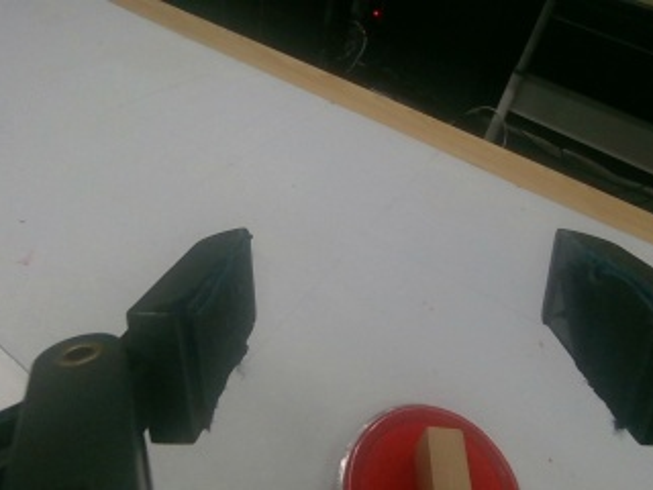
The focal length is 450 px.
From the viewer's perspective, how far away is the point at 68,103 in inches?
14.91

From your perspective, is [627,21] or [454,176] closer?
[454,176]

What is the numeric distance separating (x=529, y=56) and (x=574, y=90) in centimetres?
19.4

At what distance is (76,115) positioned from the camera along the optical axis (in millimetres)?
368

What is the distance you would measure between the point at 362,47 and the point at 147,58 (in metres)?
1.597

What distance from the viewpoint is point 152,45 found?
481 millimetres

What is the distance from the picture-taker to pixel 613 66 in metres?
1.333

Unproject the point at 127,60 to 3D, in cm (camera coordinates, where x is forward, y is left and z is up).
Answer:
(45.0, 19.3, 18.1)

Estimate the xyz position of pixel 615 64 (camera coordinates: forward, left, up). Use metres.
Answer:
(1.328, -0.919, 0.576)

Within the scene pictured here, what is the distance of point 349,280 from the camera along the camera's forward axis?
0.917 ft

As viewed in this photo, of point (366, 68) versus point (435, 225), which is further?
point (366, 68)

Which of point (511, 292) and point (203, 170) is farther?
point (203, 170)

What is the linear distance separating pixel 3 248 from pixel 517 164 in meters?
0.435

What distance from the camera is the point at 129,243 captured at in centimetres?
27.7

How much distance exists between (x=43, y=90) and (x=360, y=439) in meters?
0.381

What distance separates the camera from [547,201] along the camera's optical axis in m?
0.381

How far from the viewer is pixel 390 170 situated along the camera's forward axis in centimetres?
37.6

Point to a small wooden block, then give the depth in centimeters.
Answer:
(441, 460), 16.5 centimeters
